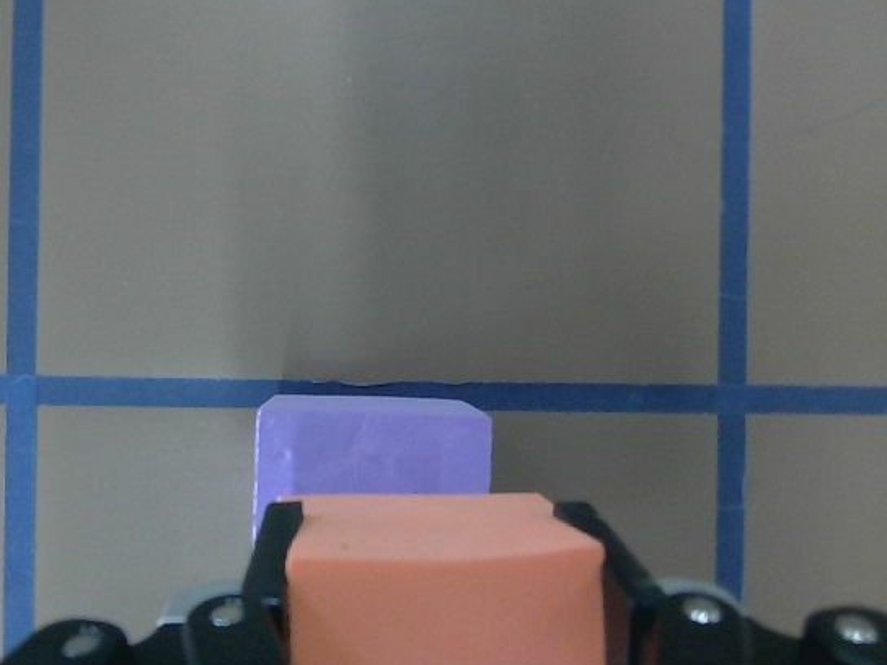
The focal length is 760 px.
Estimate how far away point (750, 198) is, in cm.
26.1
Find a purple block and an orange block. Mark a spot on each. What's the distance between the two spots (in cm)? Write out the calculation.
Purple block: pixel (320, 442), depth ≈ 19.7 cm
Orange block: pixel (447, 621), depth ≈ 12.3 cm
Offset across the image ≈ 3.3 cm
Depth offset = 19.7 - 12.3 = 7.4 cm
Straight-line distance = √(offset across the image² + depth offset²) = √(3.3² + 7.4²) = 8.1 cm
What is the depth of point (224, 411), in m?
0.257
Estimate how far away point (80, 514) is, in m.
0.256
